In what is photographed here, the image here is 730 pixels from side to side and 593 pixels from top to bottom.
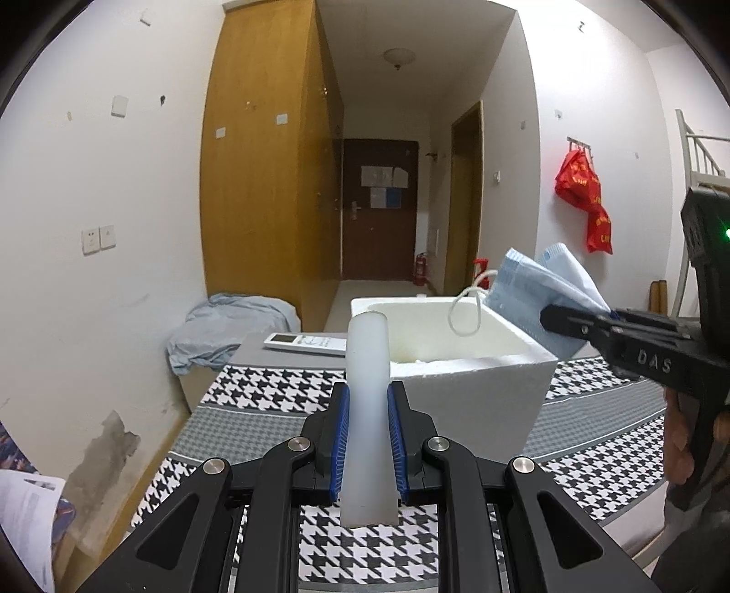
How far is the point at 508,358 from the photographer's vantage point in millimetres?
203

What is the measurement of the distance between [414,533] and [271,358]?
0.408 meters

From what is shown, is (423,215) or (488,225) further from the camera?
(423,215)

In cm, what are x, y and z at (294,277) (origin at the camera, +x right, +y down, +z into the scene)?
(-38.7, -21.6, 146.7)

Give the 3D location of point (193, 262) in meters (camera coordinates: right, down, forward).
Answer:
(-0.948, -0.298, 1.307)

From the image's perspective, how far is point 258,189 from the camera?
4.209ft

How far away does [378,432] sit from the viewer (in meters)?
0.108

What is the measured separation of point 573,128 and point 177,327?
2.439 meters

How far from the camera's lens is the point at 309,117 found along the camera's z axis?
132.6cm

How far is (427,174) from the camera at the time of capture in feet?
11.541

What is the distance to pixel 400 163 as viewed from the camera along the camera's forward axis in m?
3.468

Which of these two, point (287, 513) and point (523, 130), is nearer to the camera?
point (287, 513)

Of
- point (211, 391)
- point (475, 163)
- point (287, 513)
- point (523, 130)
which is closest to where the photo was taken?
point (287, 513)

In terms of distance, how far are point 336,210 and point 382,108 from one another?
68.60 inches

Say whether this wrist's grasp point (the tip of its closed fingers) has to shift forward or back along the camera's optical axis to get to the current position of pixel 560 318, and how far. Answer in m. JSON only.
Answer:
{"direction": "forward", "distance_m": 0.027}

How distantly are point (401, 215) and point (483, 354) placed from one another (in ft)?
12.317

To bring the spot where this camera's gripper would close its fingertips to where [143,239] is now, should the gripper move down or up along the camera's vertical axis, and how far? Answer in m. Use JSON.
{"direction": "up", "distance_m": 0.363}

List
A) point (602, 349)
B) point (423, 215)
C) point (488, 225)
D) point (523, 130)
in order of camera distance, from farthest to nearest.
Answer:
point (423, 215) → point (488, 225) → point (523, 130) → point (602, 349)

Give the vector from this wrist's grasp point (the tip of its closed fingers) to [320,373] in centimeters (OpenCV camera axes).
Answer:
(-8.1, 6.3, 34.9)

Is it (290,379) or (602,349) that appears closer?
(602,349)

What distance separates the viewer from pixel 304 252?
1.576 meters

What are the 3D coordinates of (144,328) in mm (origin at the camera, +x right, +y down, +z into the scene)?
(-951, 48, 923)

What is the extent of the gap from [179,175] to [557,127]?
2.032 meters

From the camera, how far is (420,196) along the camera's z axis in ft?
11.946

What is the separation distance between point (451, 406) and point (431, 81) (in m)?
3.368

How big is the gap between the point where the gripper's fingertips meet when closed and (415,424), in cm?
4.7

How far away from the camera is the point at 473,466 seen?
0.063 m
